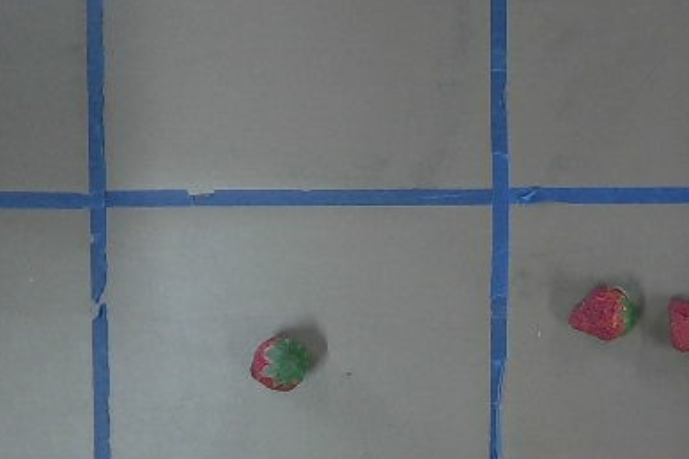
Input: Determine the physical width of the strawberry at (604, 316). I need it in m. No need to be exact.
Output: The strawberry at (604, 316) has a width of 0.03 metres.
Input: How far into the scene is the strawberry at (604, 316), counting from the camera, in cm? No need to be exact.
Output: The camera sees the strawberry at (604, 316) at a depth of 48 centimetres.
